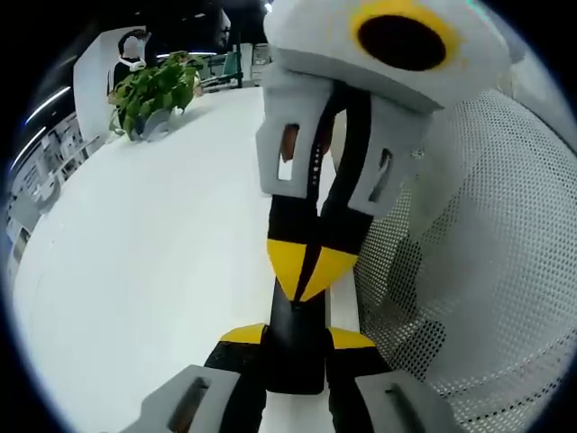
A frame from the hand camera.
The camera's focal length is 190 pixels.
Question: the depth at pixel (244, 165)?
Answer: Around 26 centimeters.

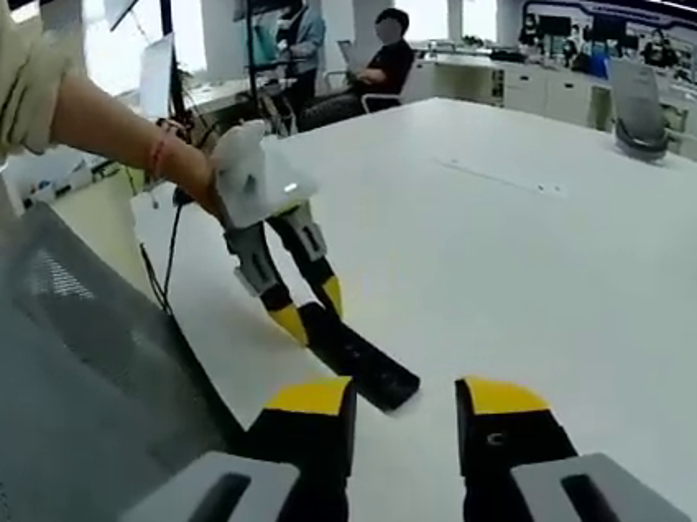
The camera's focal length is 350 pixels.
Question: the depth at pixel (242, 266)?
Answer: Around 30 centimeters.

